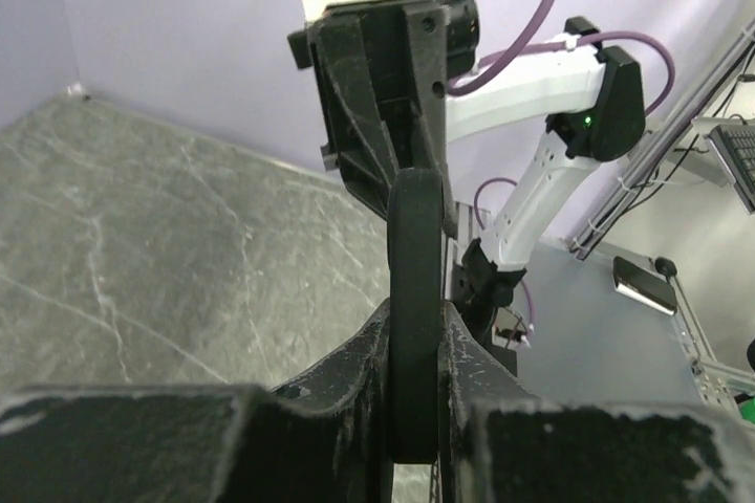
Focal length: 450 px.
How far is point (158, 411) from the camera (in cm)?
3.4
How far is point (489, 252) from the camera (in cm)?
62.4
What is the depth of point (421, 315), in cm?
10.9
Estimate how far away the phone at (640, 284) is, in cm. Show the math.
Real size ~ 15.6 cm
Edge pixels: (613, 271), (676, 302)
Size in the image = sqrt((676 - 613)**2 + (302 - 271)**2) = 70 px
Depth = focal length * real size / size in the image = 450 * 15.6 / 70 = 100.3 cm
